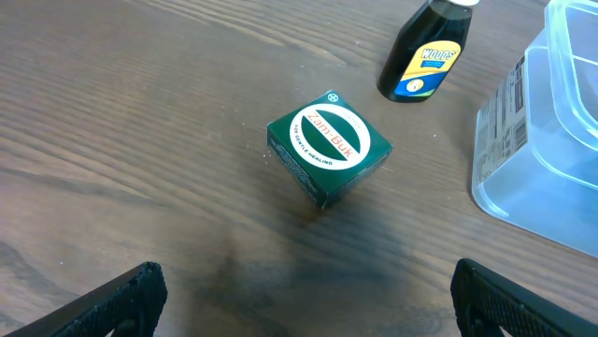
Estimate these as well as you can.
Against the dark bottle, is the green box at (326, 145) positioned right or left in this shot?
Options: right | left
left
Which vertical direction in the image takes the gripper away from the dark bottle, down or up?
Options: up | down
down
For the dark bottle to reach the green box at (326, 145), which vertical direction in the image does it need to move?
Options: down | up
down
